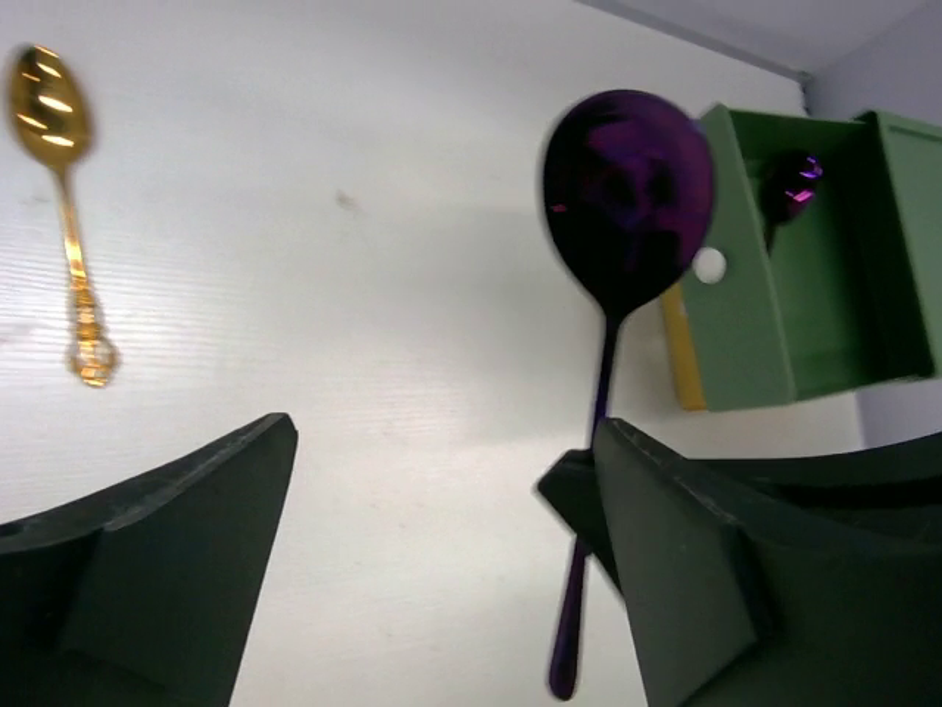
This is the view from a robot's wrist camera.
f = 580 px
<question>Rotate the picture 90 degrees clockwise. Does the round white knob end up above or below the gold spoon located at column 47, row 106?</question>
<answer>below</answer>
<question>Does nudging the round white knob on its left side, as the camera sees it, move it closer or farther, relative to the gold spoon located at column 47, row 106?</question>
<answer>farther</answer>
<question>Is 'go right' good advice for getting the gripper to the dark purple spoon located at column 789, row 187, judging by the camera view?</question>
<answer>yes</answer>
